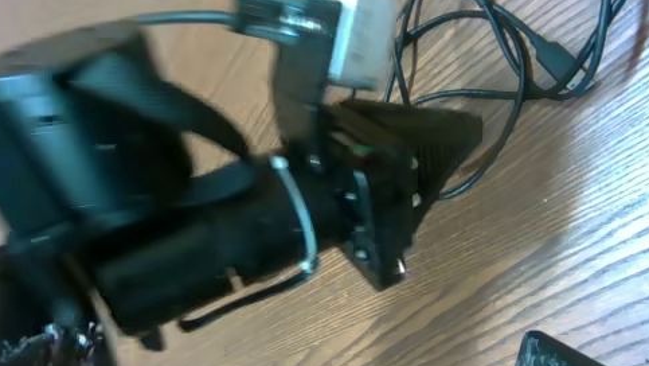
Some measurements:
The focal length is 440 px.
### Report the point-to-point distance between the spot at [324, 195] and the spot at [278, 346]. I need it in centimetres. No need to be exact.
33

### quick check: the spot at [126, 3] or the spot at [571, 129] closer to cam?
spot at [571, 129]

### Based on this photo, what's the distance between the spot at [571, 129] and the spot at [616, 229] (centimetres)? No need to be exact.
6

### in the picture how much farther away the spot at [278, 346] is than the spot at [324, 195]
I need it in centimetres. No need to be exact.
28

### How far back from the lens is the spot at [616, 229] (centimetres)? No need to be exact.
24

